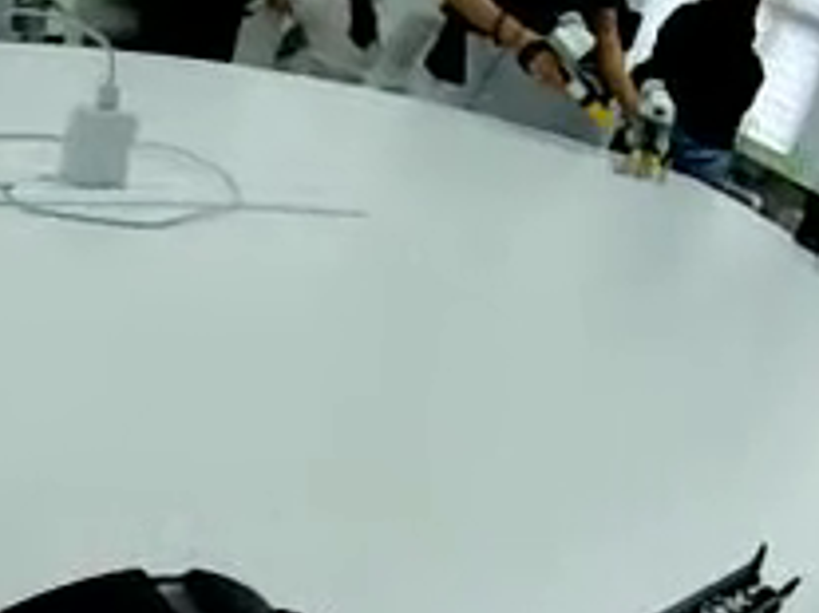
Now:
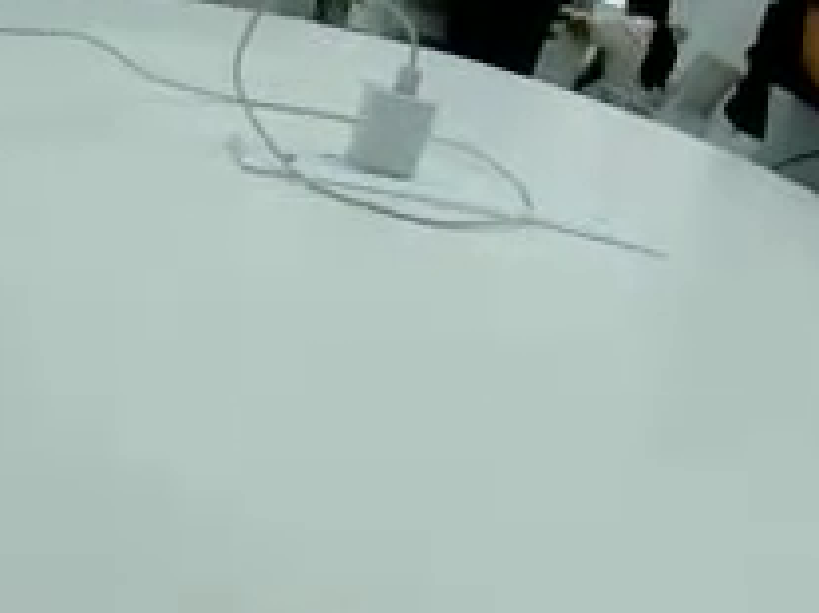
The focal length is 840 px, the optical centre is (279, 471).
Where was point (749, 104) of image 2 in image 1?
[448, 52]
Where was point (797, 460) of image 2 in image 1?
[516, 380]
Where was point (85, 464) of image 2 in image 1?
out of view
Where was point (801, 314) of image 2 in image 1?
[510, 247]
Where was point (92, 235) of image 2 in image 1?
out of view
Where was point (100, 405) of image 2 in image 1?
out of view
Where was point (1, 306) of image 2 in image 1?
out of view
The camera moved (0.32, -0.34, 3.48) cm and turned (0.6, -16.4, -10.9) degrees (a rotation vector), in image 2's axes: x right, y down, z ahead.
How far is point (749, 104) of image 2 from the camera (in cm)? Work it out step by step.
In image 1: (448, 52)
Lens distortion: too large to triangulate
Estimated depth ≈ 133.1 cm
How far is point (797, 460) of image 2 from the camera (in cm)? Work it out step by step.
In image 1: (516, 380)
Lens distortion: too large to triangulate
Estimated depth ≈ 35.1 cm
